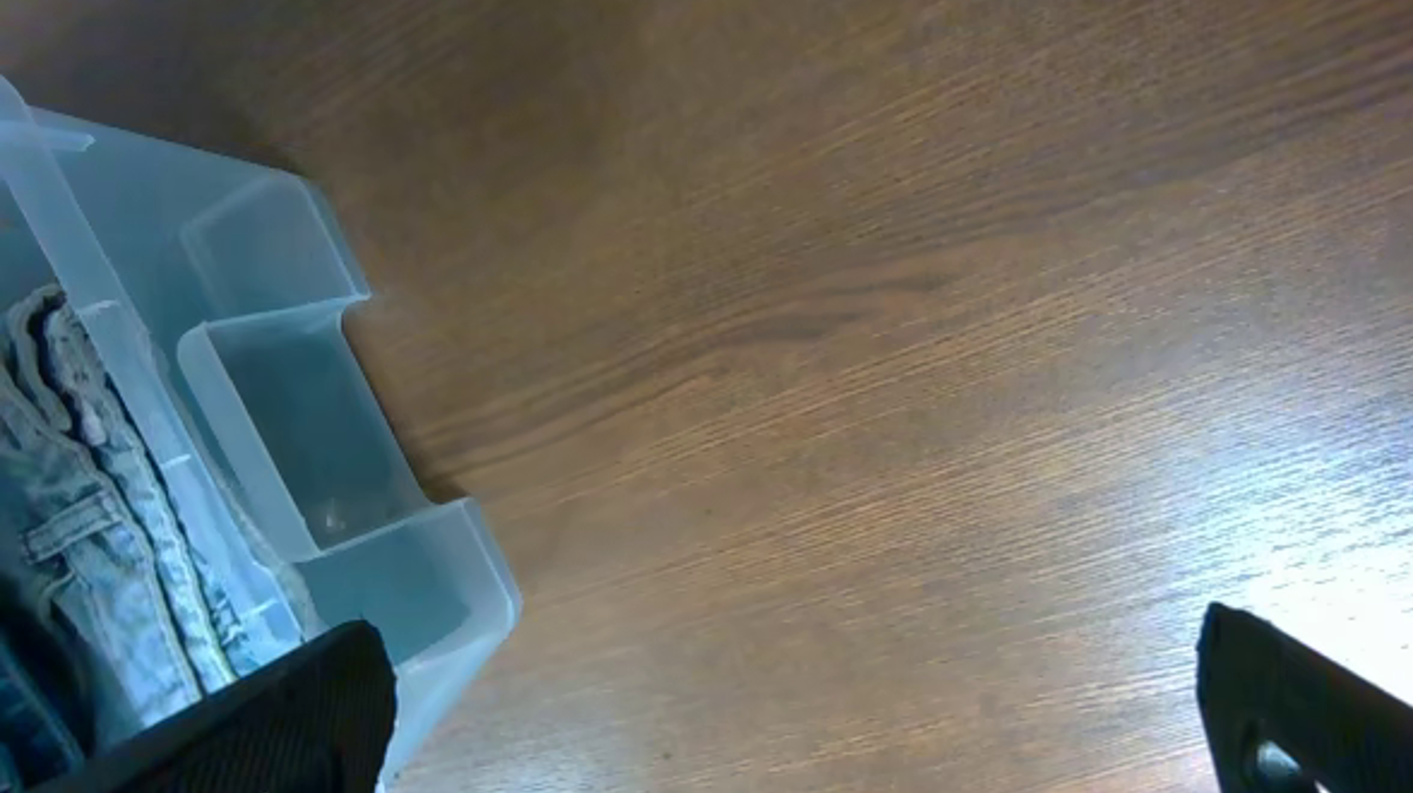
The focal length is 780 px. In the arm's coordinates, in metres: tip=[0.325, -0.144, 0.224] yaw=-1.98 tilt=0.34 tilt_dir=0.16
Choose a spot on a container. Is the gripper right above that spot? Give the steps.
Container: pixel (183, 239)
Where the gripper would land: (871, 384)
Error right in the image ≈ -0.324 m
Error up in the image ≈ 0.061 m
Image right, in the arm's axes = (cos(yaw), sin(yaw)) = (cos(-1.98), sin(-1.98)) = (-0.398, -0.917)
Image up, in the arm's axes = (-sin(yaw), cos(yaw)) = (0.917, -0.398)
Move = error right × image right + error up × image up = -0.324 × (-0.398, -0.917) + 0.061 × (0.917, -0.398) = (0.185, 0.273) m
Goal = tip + move = (0.325, -0.144) + (0.185, 0.273) = (0.510, 0.129) m
Length of the move = √(0.185² + 0.273²) = 0.330 m
Lined up (within 0.02 m)? 0.330 ≥ 0.02, so no
